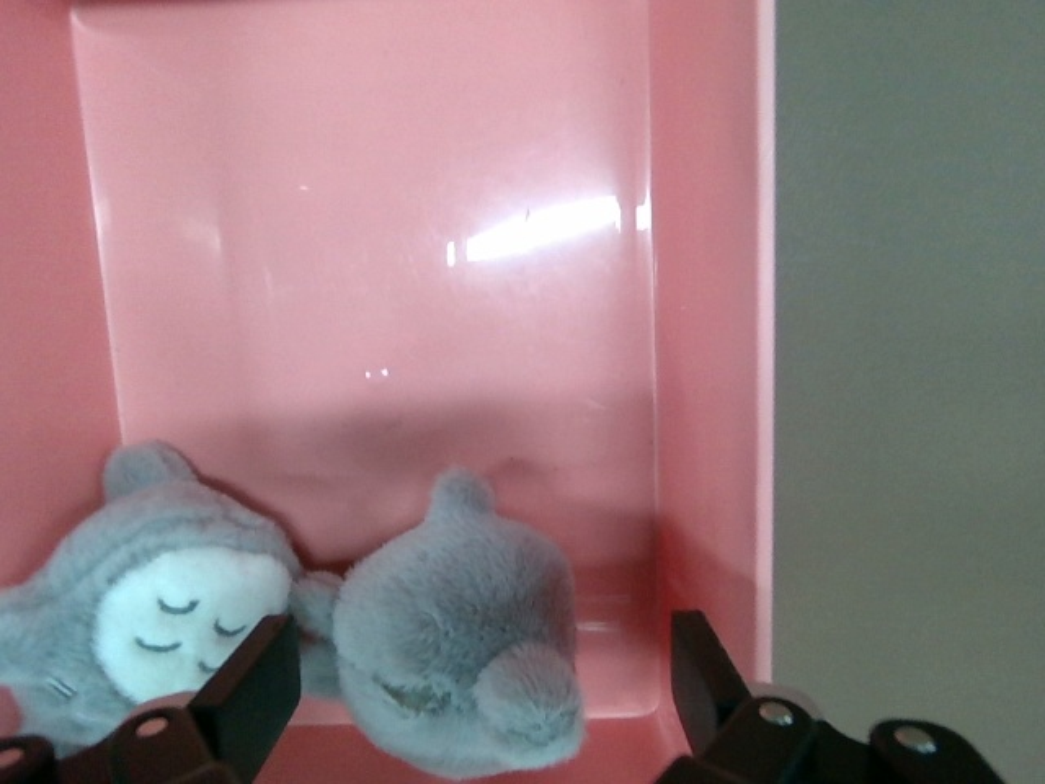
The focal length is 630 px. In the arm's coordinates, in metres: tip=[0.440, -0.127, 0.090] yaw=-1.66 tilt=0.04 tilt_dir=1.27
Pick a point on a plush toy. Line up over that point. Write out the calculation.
Plush toy: at (451, 624)
Spot straight below the gripper: (494, 574)
Gap right in the picture ≈ -0.013 m
Gap up in the picture ≈ -0.012 m
Picture right, in the arm's axes = (cos(yaw), sin(yaw)) = (cos(-1.66), sin(-1.66)) = (-0.089, -0.996)
Picture up, in the arm's axes = (-sin(yaw), cos(yaw)) = (0.996, -0.089)
Move = gap right · picture right + gap up · picture up = -0.013 · (-0.089, -0.996) + (-0.012) · (0.996, -0.089) = (-0.011, 0.014) m
New position = tip + move = (0.440, -0.127) + (-0.011, 0.014) = (0.429, -0.113) m
Distance to move = √((-0.011)² + 0.014²) = 0.018 m
Lined up to begin with (within 0.02 m)? 0.018 < 0.02, so yes
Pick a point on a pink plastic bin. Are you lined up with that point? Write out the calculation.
Pink plastic bin: at (346, 249)
Spot straight below the gripper: (494, 574)
Gap right in the picture ≈ -0.059 m
Gap up in the picture ≈ 0.108 m
Picture right, in the arm's axes = (cos(yaw), sin(yaw)) = (cos(-1.66), sin(-1.66)) = (-0.089, -0.996)
Picture up, in the arm's axes = (-sin(yaw), cos(yaw)) = (0.996, -0.089)
Move = gap right · picture right + gap up · picture up = -0.059 · (-0.089, -0.996) + 0.108 · (0.996, -0.089) = (0.113, 0.049) m
New position = tip + move = (0.440, -0.127) + (0.113, 0.049) = (0.553, -0.078) m
Distance to move = √(0.113² + 0.049²) = 0.123 m
Lined up (within 0.02 m)? 0.123 ≥ 0.02, so no
